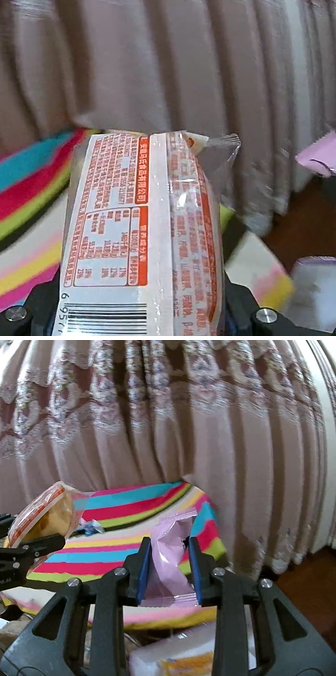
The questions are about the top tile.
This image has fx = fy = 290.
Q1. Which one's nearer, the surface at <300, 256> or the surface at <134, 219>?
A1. The surface at <134, 219> is nearer the lens.

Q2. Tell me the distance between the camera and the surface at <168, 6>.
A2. The depth is 69.8 cm.

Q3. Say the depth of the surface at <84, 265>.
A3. I'd say 8.4 cm.

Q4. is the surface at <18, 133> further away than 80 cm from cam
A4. nope

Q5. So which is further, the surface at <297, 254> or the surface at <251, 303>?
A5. Looks like the surface at <297, 254>.

